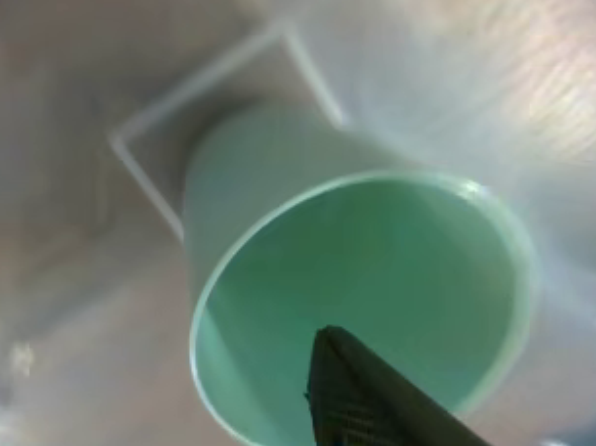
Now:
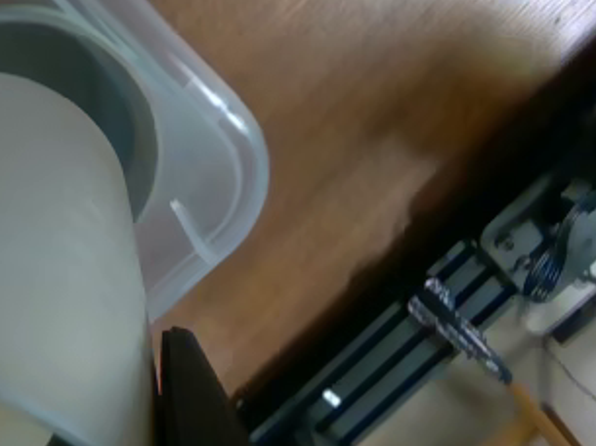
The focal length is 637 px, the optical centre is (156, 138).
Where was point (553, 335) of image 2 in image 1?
out of view
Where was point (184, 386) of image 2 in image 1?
on the gripper
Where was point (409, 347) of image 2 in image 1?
out of view
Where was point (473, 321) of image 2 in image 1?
out of view
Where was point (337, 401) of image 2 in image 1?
out of view
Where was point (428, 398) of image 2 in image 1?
out of view
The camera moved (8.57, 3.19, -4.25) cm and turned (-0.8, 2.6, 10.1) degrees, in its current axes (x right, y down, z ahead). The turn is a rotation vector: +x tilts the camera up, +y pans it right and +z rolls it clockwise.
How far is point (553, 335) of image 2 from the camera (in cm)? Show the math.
In image 1: out of view, so can't triangulate
Depth ≈ 158.9 cm
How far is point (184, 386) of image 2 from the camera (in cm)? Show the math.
In image 1: it moves with the camera, so can't triangulate
Depth ≈ 7.3 cm
